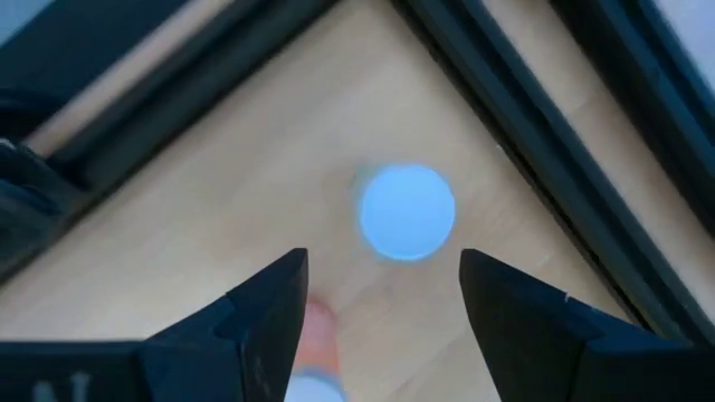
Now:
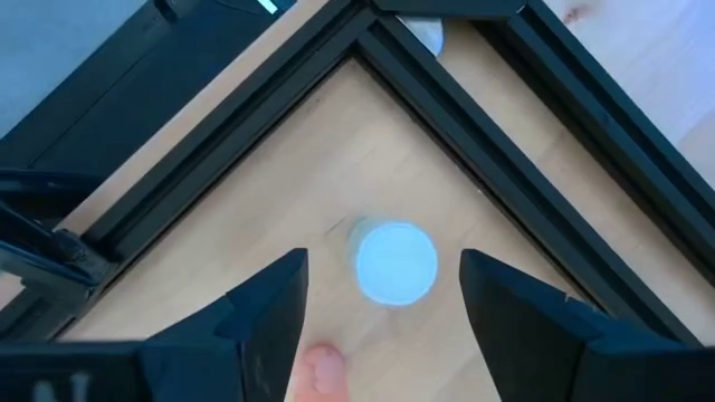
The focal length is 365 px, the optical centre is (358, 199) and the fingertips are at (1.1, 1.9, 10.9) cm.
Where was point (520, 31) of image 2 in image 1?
out of view
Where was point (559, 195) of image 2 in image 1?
[589, 155]
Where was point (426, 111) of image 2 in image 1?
[450, 43]
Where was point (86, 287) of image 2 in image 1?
[51, 215]
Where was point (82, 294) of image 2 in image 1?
[46, 222]
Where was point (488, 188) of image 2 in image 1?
[510, 142]
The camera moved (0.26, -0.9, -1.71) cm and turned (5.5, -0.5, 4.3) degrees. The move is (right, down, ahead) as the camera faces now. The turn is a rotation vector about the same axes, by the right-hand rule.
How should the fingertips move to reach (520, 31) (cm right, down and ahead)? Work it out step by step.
In image 1: out of view, so can't triangulate
Depth ≈ 15.6 cm
Right of the camera = (x - centre x) * depth / focal length = (520 - 358) * 15.6 / 365 = 6.9 cm
Down from the camera = (y - centre y) * depth / focal length = (31 - 199) * 15.6 / 365 = -7.2 cm
Offset = (right, down, depth) - fingertips = (6.9, -7.2, 15.6) - (1.1, 1.9, 10.9) = (5.8, -9.1, 4.7) cm
Between the fingers? no
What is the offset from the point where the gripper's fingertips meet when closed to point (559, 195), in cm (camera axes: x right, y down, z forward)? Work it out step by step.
In image 1: (589, 155)
Lens distortion: small
Without the rotation = (589, 155) rotated by (-5.5, 0.5, -4.3) degrees = (589, 173)
Shift in x = 589 - 559 = 30 px
Pixels from centre = 589 - 358 = 231 px
Depth = (focal length * move right - pixels from centre * move ahead) / shift = (365 * 0.26 - 231 * (-1.71)) / 30 = (94.9 - (-395.01)) / 30 = 489.91 / 30 = 16.3 cm
Right of the camera = (x - centre x) * depth / focal length = (559 - 358) * 16.3 / 365 = 9.0 cm
Down from the camera = (y - centre y) * depth / focal length = (195 - 199) * 16.3 / 365 = -0.2 cm
Offset = (right, down, depth) - fingertips = (9.0, -0.2, 16.3) - (1.1, 1.9, 10.9) = (7.9, -2.1, 5.4) cm
Between the fingers? no
